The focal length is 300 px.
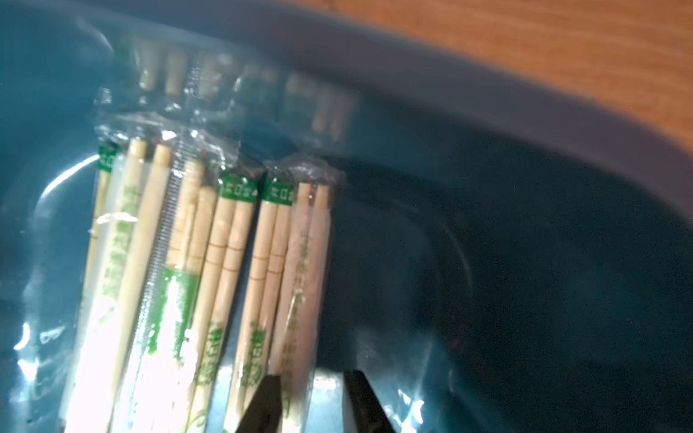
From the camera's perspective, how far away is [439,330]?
0.343 feet

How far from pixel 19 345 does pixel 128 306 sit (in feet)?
0.132

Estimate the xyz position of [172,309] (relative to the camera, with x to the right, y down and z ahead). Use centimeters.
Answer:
(-5.1, 2.5, 8.4)

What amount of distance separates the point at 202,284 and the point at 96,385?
0.138 feet

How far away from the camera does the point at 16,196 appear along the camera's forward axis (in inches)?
2.97

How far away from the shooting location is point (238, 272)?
0.090 metres

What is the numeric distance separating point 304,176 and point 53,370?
0.099 m

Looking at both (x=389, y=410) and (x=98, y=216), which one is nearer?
(x=98, y=216)

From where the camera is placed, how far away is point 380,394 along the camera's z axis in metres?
0.105

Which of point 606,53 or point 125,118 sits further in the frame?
point 606,53

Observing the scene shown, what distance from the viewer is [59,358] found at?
0.286 ft

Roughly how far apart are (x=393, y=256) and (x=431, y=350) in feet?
0.109

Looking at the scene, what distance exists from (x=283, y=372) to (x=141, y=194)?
63 millimetres

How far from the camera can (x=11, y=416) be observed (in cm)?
8.5

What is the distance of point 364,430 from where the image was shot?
2.89 inches

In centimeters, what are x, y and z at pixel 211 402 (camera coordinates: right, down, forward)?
(-4.3, 5.5, 9.2)

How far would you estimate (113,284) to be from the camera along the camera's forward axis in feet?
0.260

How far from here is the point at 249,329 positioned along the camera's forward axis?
87 mm

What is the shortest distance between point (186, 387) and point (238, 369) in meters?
0.018

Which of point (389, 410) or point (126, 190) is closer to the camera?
point (126, 190)

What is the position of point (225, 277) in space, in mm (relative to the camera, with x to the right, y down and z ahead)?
(-37, 17, 87)
